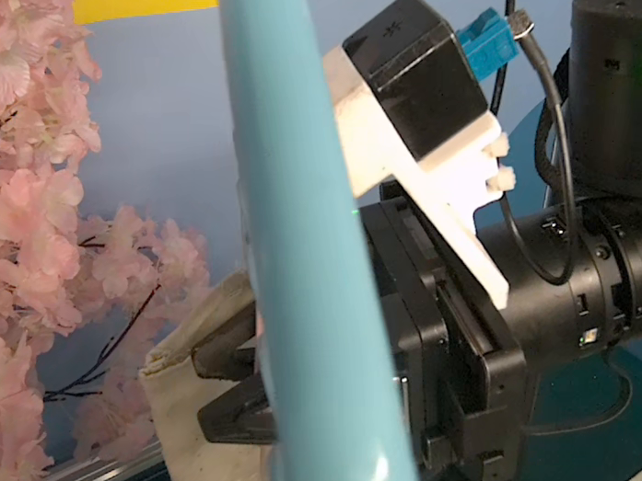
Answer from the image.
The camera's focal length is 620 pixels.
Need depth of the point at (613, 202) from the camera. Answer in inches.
roughly 8.7 inches

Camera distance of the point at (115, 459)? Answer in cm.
roughly 65.8 centimetres

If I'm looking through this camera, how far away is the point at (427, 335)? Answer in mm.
roughly 185 millimetres

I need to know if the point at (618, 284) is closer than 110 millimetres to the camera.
no

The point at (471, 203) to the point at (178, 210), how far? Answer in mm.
roughly 465 millimetres

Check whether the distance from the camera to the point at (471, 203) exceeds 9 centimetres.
yes

